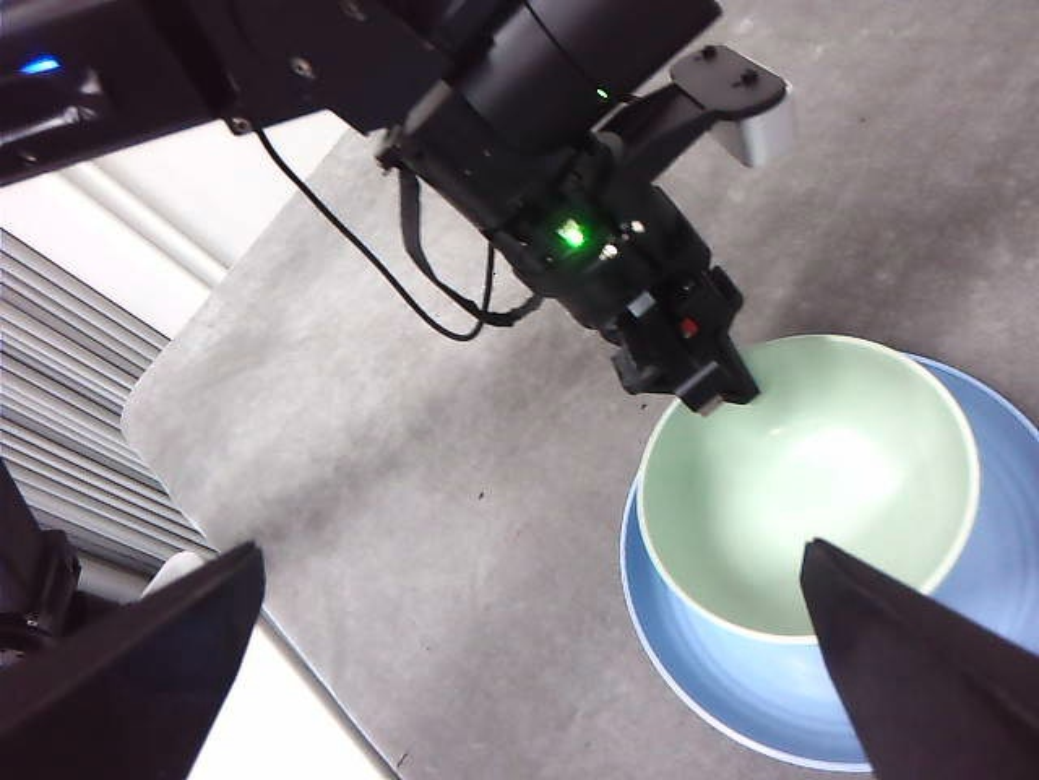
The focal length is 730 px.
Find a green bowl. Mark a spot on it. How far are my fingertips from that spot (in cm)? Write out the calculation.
Where the fingertips would meet: at (538, 563), depth ≈ 12.3 cm
Green bowl: at (853, 454), depth ≈ 36.1 cm
Ahead = object depth − fingertip depth = 36.1 − 12.3 = 23.8 cm
Right of the fingertips ≈ 15.7 cm
Down from the fingertips ≈ 0.3 cm
Distance = √(ahead² + right² + down²) = √(23.8² + 15.7² + 0.3²) = 28.5 cm
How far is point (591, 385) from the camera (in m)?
0.483
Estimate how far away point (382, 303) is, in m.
0.646
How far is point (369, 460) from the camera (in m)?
0.552
